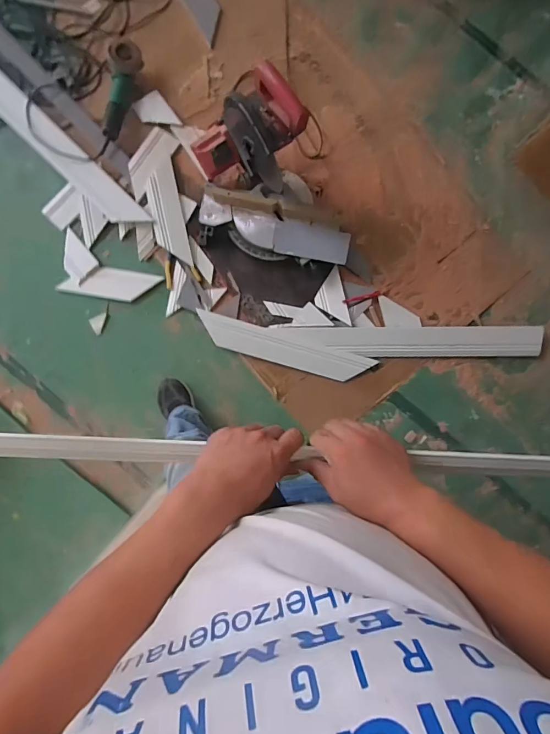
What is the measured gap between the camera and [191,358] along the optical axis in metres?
1.353

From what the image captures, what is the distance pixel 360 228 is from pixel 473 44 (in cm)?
77.0

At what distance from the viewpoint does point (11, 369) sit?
1347 mm

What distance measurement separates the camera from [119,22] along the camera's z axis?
4.533 ft

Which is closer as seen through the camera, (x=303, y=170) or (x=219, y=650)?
(x=219, y=650)

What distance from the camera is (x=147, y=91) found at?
1.366m

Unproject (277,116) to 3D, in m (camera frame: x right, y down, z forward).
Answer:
(0.006, -0.628, 1.038)

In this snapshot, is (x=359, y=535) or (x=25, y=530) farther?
(x=25, y=530)

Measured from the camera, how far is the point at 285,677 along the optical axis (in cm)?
21.3

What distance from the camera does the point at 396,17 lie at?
1428 mm

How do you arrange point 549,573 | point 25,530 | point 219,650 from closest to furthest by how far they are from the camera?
1. point 219,650
2. point 549,573
3. point 25,530

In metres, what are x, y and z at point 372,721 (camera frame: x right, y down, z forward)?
(0.044, 0.159, 0.185)

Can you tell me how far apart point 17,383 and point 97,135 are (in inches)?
33.30

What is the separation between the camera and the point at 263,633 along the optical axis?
0.259 metres

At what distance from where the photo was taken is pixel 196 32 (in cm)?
139.0

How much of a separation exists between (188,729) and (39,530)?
1395 mm

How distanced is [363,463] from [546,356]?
49.12 inches

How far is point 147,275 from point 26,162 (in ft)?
1.755

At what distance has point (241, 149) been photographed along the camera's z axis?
1.172 meters

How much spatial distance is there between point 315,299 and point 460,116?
31.41 inches

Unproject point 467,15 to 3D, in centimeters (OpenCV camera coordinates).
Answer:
(66.2, -120.9, 142.3)

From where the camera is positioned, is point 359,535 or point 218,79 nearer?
point 359,535

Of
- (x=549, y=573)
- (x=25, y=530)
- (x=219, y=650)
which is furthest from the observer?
(x=25, y=530)
